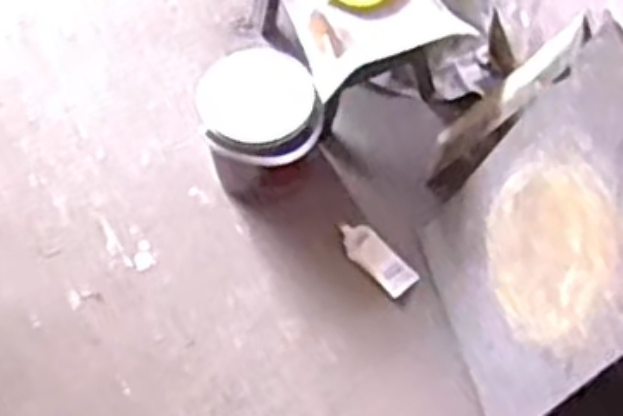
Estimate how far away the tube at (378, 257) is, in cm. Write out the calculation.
Opposite edges: (339, 223), (407, 292)
True size ≈ 13.2 cm
Size in pixels = √((407 − 339)² + (292 − 223)²) = 97 px
Focal length ≈ 1070 px
Distance = focal length × true size / size in pixels = 1070 × 13.2 / 97 = 145.6 cm
